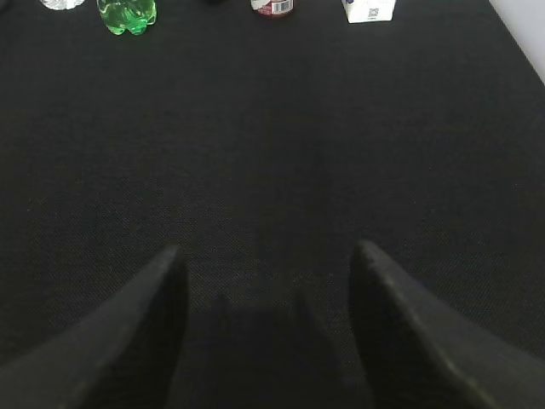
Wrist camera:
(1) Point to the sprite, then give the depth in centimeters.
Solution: x=127, y=16, 42.7 cm
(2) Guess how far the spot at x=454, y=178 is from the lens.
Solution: 32.1 cm.
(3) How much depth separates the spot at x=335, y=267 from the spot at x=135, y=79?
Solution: 11.5 cm.
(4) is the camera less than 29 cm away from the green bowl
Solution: I can't spot any green bowl.
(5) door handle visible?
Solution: No.
